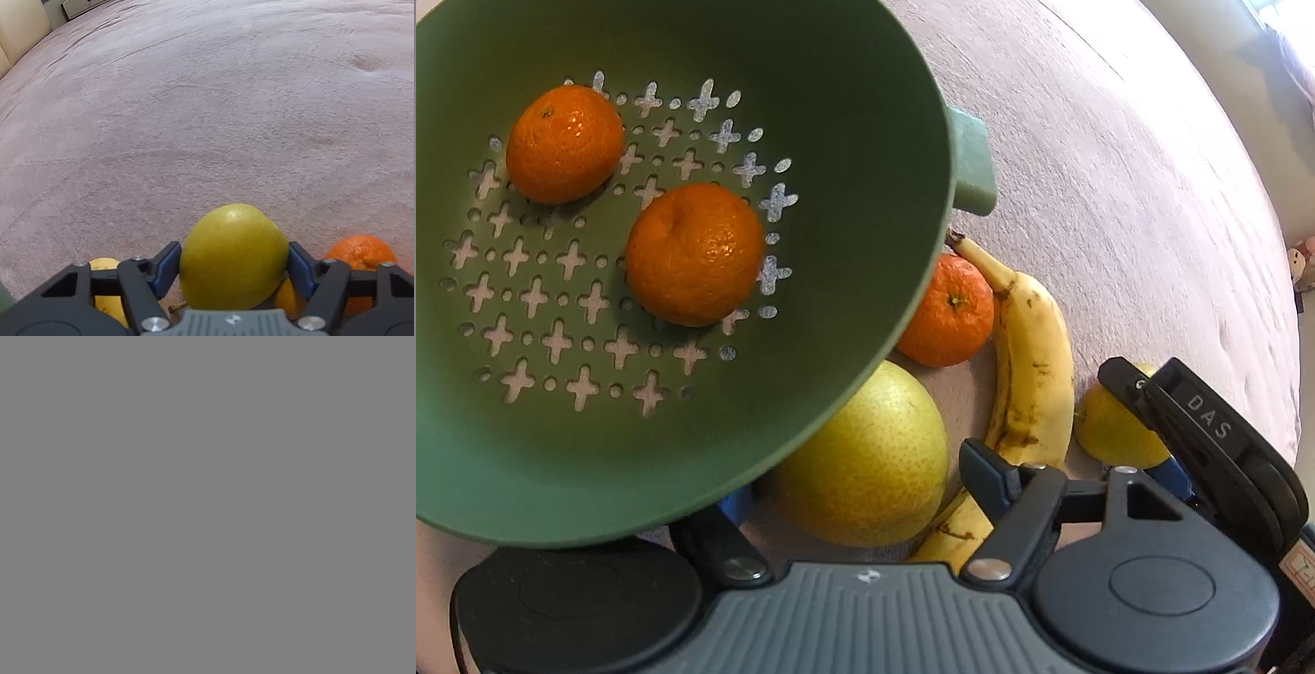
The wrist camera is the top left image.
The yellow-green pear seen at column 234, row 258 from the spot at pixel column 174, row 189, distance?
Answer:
12.1 centimeters
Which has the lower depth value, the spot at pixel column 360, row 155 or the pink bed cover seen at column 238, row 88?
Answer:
The spot at pixel column 360, row 155
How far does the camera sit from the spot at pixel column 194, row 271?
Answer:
11.4 centimeters
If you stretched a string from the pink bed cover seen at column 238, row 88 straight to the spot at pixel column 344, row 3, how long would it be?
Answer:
37.1 centimeters
